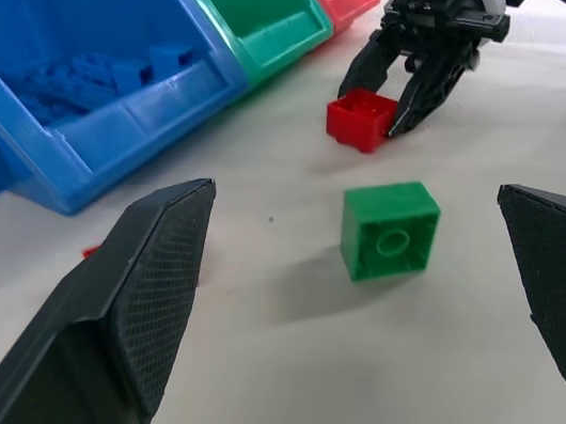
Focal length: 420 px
Question: Knock the blue block at (x=78, y=125) into the green block at (x=389, y=220): which way does the green block at (x=389, y=220) go on camera, right or left?
Answer: right

Question: Which way should the green block at (x=389, y=220) slide to get farther from the centre of the photo, left or right?
Answer: right

Question: Horizontally in the camera view, the space between the blue block at (x=78, y=125) and the red block at (x=361, y=116) lies on which side of the red block at (x=361, y=116), left or right?
Answer: left

